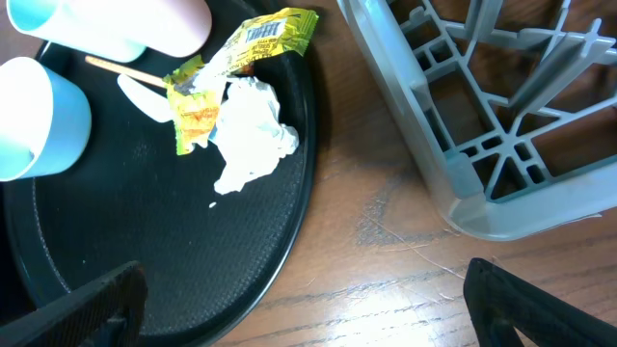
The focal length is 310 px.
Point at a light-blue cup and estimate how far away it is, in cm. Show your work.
Pixel: (59, 134)
Endpoints: (45, 67), (45, 174)
Size in the image = 174 - 67 = 107 px
Physical size ~ 9.8 cm
Depth = focal length * physical size / size in the image = 310 * 9.8 / 107 = 28.4 cm
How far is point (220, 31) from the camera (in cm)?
26.5
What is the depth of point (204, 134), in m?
0.231
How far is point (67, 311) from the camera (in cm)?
6.4
